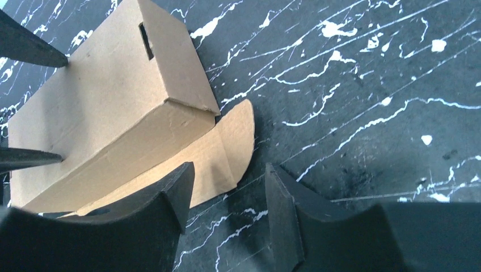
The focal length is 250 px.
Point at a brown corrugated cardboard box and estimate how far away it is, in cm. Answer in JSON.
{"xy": [122, 107], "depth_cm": 15.1}
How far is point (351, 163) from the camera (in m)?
0.134
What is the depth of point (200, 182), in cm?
17.4
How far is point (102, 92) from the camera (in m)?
0.163
